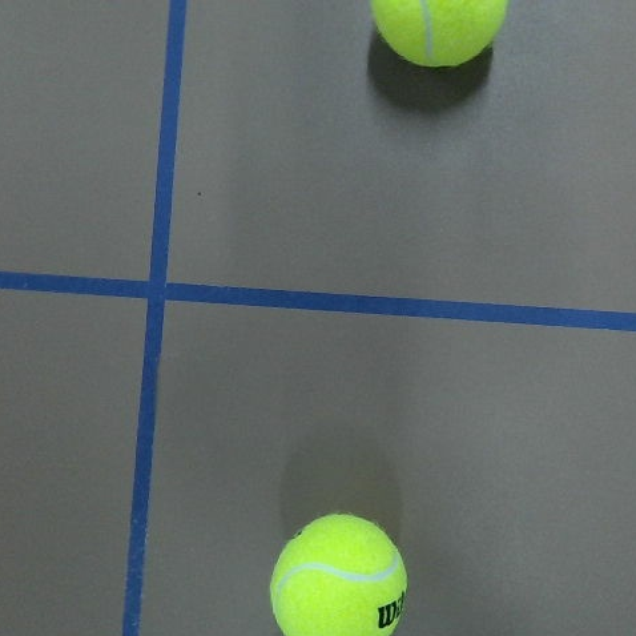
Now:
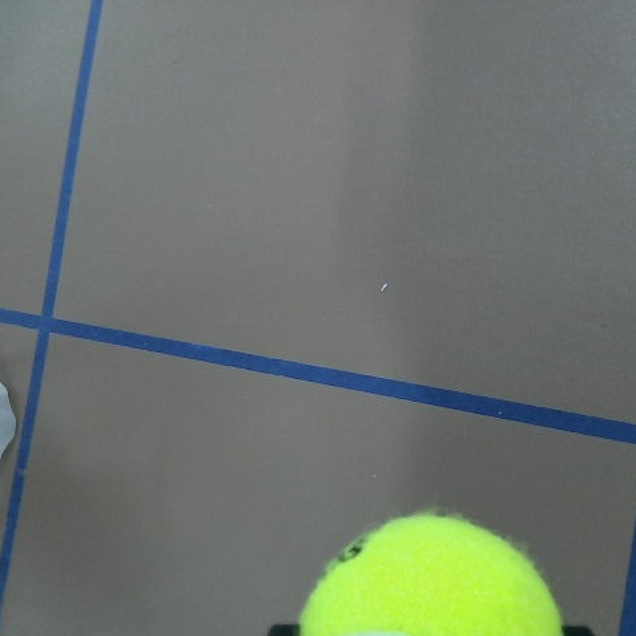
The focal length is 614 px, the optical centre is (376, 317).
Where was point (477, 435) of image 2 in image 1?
[9, 309]
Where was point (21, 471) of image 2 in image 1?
out of view
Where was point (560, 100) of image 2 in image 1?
out of view
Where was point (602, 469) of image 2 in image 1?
[115, 323]
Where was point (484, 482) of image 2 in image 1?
[20, 350]
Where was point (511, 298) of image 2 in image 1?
[29, 180]
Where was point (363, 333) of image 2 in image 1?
out of view
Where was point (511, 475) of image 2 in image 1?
[42, 340]
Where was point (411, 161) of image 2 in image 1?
out of view
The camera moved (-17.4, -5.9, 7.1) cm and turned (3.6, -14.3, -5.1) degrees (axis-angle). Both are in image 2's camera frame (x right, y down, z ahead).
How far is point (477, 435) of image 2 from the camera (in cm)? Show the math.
Same point in image 1: (9, 309)
Lens distortion: small
Without the rotation = (9, 309) rotated by (-3.6, 14.3, 5.1) degrees = (194, 324)
Shift in x = 194 − 477 = -283 px
Pixels from centre = 194 − 376 = -182 px
Depth = (focal length × move right − pixels from centre × move ahead) / shift = (614 × (-17.4) − (-182) × 7.1) / (-283) = (-10683.6 − (-1292.2)) / (-283) = -9391.4 / (-283) = 33.2 cm
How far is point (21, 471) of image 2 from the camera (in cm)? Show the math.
Same point in image 1: out of view, so can't triangulate
Depth by eye ≈ 42.4 cm
